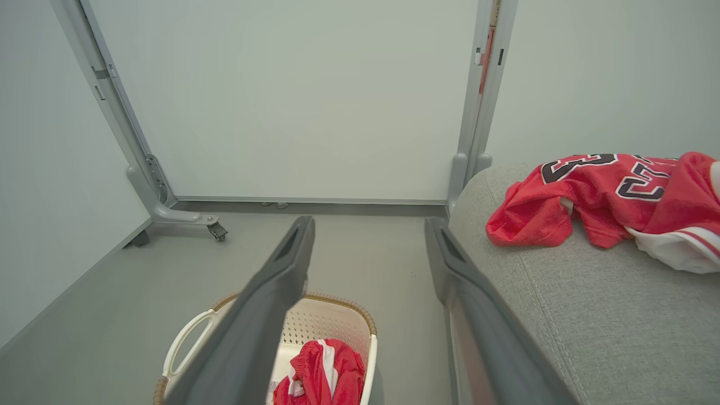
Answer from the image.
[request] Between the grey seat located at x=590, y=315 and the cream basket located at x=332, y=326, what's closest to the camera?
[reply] Of the two, the grey seat located at x=590, y=315 and the cream basket located at x=332, y=326, the one nearest the camera is the grey seat.
